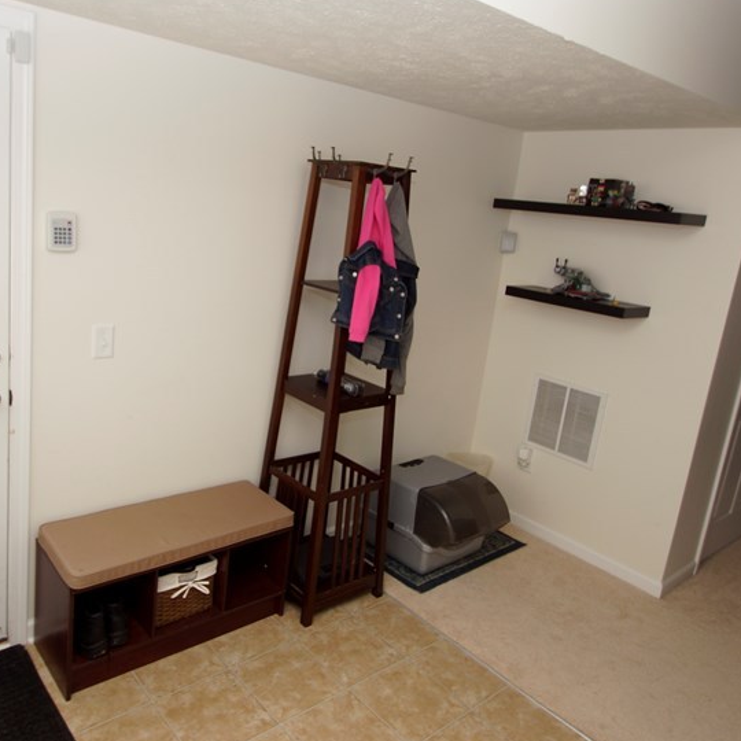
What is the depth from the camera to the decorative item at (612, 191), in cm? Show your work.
Edge pixels: (584, 191), (634, 194)
Real size across the line of sight ≈ 23.8 cm
Size in the image = √((634 − 584)² + (194 − 191)²) = 50 px
Focal length ≈ 620 px
Depth = focal length × real size ÷ size in the image = 620 × 23.8 ÷ 50 = 295.1 cm
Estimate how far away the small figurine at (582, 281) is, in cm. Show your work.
Edge pixels: (554, 263), (613, 298)
Real size across the line of sight ≈ 33.9 cm
Size in the image = √((613 − 554)² + (298 − 263)²) = 69 px
Depth = focal length × real size ÷ size in the image = 620 × 33.9 ÷ 69 = 304.6 cm
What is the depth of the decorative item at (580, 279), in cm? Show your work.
Edge pixels: (556, 277), (611, 294)
Real size across the line of sight ≈ 28.4 cm
Size in the image = √((611 − 556)² + (294 − 277)²) = 58 px
Depth = focal length × real size ÷ size in the image = 620 × 28.4 ÷ 58 = 303.6 cm
